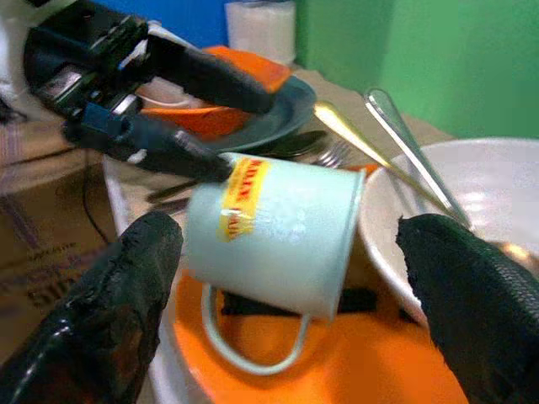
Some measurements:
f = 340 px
[request] To pick up the mug, how wide is it across?
[reply] I'd estimate 7.2 cm.
[request] Find the distance between the white bowl at <491, 174> and the camera.
[reply] 20.6 cm from the camera.
[request] Estimate, in the real 3D scene, the distance from the white bowl at <491, 174> to the mug at <270, 231>.
[reply] About 14.8 cm apart.
